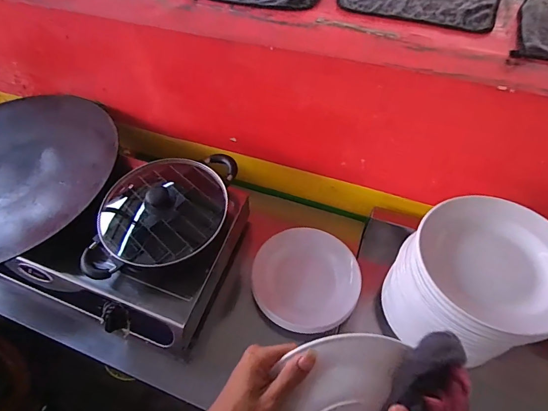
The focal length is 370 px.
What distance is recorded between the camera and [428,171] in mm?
771

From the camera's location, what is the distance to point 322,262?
832mm

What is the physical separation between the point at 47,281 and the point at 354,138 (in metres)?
0.687

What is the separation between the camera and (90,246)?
2.227 feet

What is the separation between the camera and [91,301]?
2.502 ft

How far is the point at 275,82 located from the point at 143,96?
35.2 cm

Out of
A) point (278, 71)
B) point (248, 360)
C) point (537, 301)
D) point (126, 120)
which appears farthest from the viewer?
point (126, 120)

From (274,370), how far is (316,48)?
0.533 metres

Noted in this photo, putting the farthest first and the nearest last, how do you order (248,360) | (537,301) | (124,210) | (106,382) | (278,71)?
(106,382), (124,210), (278,71), (537,301), (248,360)

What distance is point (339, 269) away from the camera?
0.818m

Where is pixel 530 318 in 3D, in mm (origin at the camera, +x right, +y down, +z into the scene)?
(355, 158, 561)

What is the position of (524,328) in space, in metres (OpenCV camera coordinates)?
(0.345, 0.171, 0.556)

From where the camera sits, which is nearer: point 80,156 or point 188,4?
point 188,4

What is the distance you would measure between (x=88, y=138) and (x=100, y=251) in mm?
331

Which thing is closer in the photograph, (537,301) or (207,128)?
(537,301)

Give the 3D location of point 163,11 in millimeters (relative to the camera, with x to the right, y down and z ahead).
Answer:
(-222, -385, 722)

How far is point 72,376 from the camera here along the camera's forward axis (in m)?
1.257

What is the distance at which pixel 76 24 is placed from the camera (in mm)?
793

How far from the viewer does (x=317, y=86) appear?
70.9cm

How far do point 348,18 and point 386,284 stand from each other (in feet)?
1.709

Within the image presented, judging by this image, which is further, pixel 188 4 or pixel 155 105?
pixel 155 105

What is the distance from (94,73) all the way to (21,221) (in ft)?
1.342

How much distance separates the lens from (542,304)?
0.567 m
